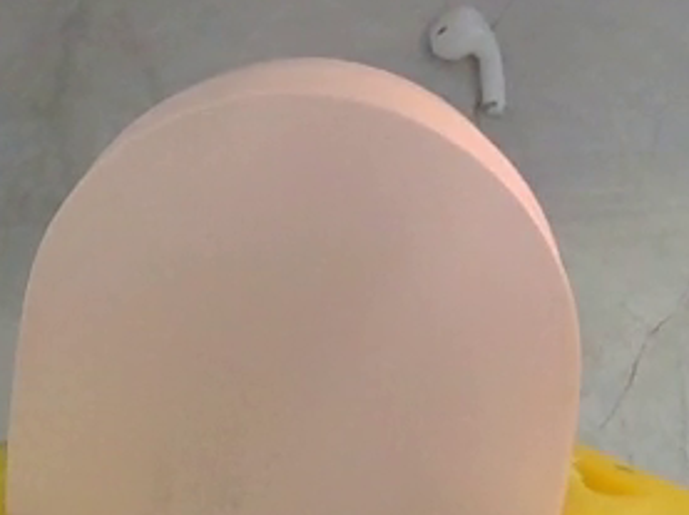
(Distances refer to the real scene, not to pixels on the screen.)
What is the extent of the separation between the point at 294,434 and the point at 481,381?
0.042 feet

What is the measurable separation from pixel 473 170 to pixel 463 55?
0.717 feet

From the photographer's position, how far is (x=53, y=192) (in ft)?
0.874

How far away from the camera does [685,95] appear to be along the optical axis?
273mm

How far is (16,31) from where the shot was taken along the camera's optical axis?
0.938ft

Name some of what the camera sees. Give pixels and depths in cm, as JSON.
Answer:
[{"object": "white earbud", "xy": [463, 33], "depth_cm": 27.7}]

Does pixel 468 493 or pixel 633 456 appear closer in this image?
pixel 468 493

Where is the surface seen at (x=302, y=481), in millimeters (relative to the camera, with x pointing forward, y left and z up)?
(68, 3, -15)

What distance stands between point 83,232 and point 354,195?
0.061ft

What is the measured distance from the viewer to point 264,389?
6.7 cm

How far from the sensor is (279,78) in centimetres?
6.7

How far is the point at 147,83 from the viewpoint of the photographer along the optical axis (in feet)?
0.914

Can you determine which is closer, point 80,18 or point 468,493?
point 468,493

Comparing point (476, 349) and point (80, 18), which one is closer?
point (476, 349)

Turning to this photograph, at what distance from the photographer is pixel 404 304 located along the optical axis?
0.216ft

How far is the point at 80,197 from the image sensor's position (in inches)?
2.60

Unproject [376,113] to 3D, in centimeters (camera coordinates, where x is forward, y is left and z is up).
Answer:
(6.4, -0.2, 1.0)
